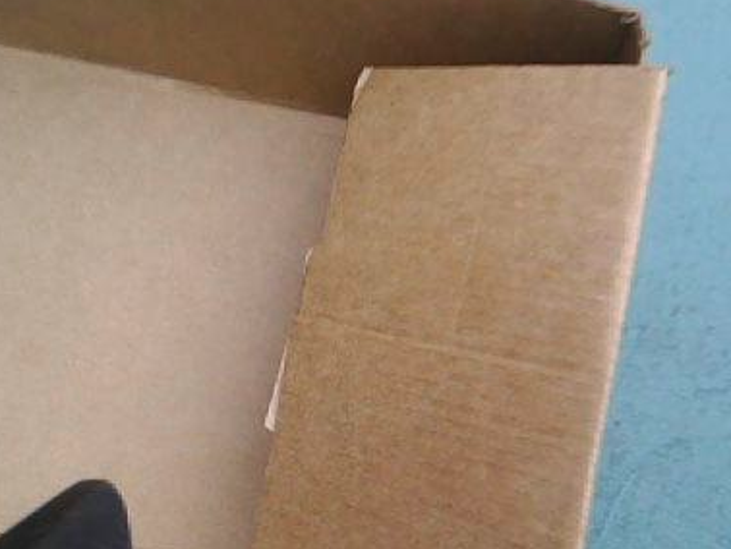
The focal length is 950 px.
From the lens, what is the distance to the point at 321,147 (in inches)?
13.86

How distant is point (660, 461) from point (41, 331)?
223mm

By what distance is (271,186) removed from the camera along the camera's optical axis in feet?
1.144

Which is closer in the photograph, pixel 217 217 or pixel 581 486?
pixel 581 486

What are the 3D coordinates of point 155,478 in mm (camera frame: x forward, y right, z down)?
(330, -71, 70)

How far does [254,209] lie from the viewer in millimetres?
347

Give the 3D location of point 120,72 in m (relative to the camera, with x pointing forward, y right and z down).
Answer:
(0.360, -0.089, -0.074)

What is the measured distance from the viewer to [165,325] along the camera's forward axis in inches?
13.40

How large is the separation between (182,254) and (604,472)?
0.555ft

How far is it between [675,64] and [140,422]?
0.240m

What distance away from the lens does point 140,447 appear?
1.090 ft

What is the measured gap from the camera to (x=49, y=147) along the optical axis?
355 millimetres

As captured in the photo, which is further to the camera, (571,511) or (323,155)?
(323,155)

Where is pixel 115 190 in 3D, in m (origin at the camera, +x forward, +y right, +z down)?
(0.350, -0.090, -0.030)

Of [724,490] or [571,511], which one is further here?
[724,490]

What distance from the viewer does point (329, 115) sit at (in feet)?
1.160

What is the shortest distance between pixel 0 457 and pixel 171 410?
5.8 centimetres

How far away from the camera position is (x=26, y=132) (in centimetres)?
35.6

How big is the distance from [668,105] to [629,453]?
0.440ft

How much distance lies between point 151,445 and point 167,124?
116 mm

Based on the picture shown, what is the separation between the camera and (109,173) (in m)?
0.352
